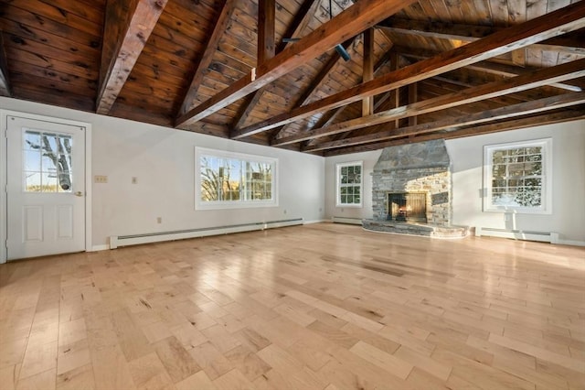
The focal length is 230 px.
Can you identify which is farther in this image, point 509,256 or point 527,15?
point 509,256

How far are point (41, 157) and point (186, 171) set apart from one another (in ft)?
7.07

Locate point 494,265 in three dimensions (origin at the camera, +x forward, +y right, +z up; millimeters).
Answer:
(3252, 2837, -980)

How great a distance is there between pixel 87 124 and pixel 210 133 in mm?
2163

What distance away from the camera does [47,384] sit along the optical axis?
3.89 feet

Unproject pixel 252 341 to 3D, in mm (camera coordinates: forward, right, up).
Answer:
(1552, -266, -975)

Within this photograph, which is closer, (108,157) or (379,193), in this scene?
(108,157)

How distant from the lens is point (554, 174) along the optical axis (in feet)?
15.5

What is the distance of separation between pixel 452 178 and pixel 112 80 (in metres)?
6.94

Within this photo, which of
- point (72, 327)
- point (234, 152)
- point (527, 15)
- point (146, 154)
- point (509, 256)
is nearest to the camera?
point (72, 327)

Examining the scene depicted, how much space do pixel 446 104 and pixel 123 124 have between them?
18.3 ft

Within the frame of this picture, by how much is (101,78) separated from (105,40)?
0.66 m

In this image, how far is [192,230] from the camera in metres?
5.07

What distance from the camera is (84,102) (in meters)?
3.90

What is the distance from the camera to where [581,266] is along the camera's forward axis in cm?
316

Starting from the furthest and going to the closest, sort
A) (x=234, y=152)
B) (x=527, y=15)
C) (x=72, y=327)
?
1. (x=234, y=152)
2. (x=527, y=15)
3. (x=72, y=327)

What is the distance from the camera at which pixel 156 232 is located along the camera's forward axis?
15.1 feet

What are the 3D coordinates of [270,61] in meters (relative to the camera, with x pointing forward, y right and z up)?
(2.70, -0.26, 1.54)

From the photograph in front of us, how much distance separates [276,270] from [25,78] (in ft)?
15.1

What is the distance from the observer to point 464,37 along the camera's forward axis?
3314 mm

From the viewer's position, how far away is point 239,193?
19.7ft

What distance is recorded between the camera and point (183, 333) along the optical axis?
5.34 ft

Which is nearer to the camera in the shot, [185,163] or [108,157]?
[108,157]
